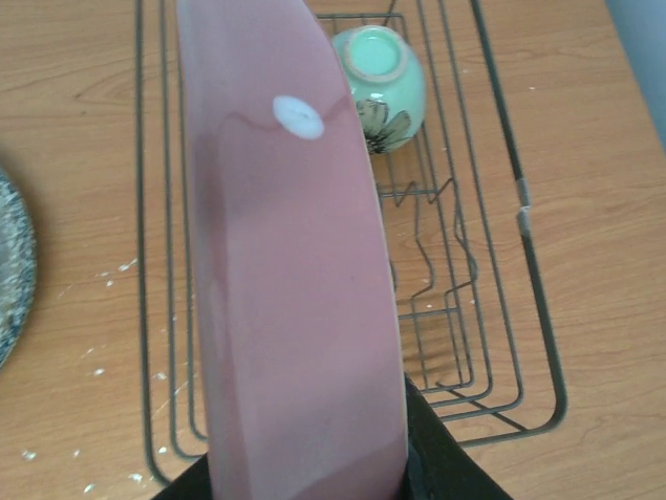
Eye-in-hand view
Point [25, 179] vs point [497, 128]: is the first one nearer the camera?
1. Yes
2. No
1.
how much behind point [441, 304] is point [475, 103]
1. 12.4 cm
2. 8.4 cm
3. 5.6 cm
3.
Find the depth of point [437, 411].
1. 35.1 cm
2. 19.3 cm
1.
